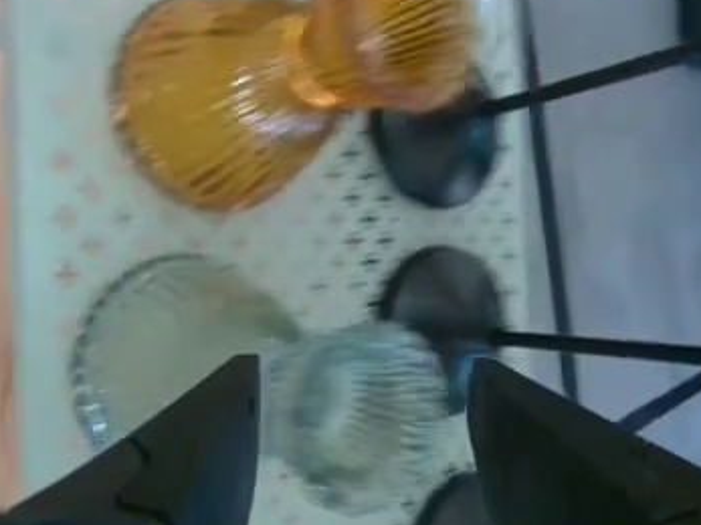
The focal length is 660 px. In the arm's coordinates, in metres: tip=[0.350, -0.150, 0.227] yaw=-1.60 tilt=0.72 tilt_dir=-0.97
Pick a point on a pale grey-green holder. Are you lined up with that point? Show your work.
Pale grey-green holder: pixel (354, 416)
Going straight down, the gripper lands at: (140, 348)
Offset right in the image: about 0.025 m
Offset up in the image: about -0.012 m
Image right, in the arm's axes = (cos(yaw), sin(yaw)) = (cos(-1.60), sin(-1.60)) = (-0.029, -1.000)
Image up, in the arm's axes = (-sin(yaw), cos(yaw)) = (1.000, -0.029)
Move = offset right * image right + offset up * image up = 0.025 * (-0.029, -1.000) + (-0.012) * (1.000, -0.029) = (-0.013, -0.025) m
New position = tip + move = (0.350, -0.150) + (-0.013, -0.025) = (0.337, -0.175) m
Length of the move = sqrt((-0.013)^2 + (-0.025)^2) = 0.028 m
Lined up (within 0.02 m)? 0.028 >= 0.02, so no
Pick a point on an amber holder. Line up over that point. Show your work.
Amber holder: pixel (285, 67)
Going straight down, the gripper lands at: (140, 348)
Offset right in the image: about 0.020 m
Offset up in the image: about 0.074 m
Image right, in the arm's axes = (cos(yaw), sin(yaw)) = (cos(-1.60), sin(-1.60)) = (-0.029, -1.000)
Image up, in the arm's axes = (-sin(yaw), cos(yaw)) = (1.000, -0.029)
Move = offset right * image right + offset up * image up = 0.020 * (-0.029, -1.000) + 0.074 * (1.000, -0.029) = (0.073, -0.022) m
New position = tip + move = (0.350, -0.150) + (0.073, -0.022) = (0.423, -0.172) m
Length of the move = sqrt(0.073^2 + (-0.022)^2) = 0.076 m
Already lined up (within 0.02 m)? 0.076 >= 0.02, so no
